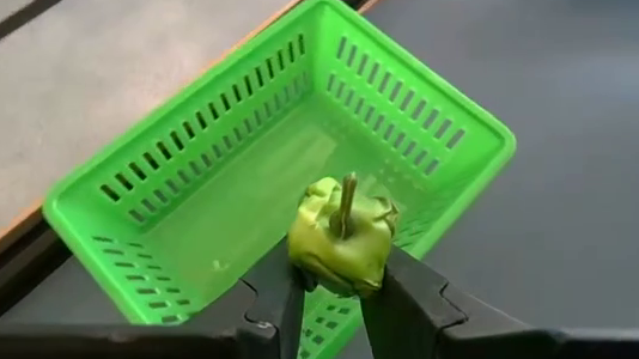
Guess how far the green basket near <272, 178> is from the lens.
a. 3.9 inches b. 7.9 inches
b. 7.9 inches

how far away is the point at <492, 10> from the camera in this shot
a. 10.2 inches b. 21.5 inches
a. 10.2 inches

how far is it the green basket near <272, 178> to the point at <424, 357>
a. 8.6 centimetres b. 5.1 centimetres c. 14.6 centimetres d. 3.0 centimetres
c. 14.6 centimetres

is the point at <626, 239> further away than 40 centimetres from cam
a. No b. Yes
a. No

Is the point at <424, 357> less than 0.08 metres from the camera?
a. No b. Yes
b. Yes

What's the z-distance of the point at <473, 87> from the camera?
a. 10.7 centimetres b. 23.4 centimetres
b. 23.4 centimetres

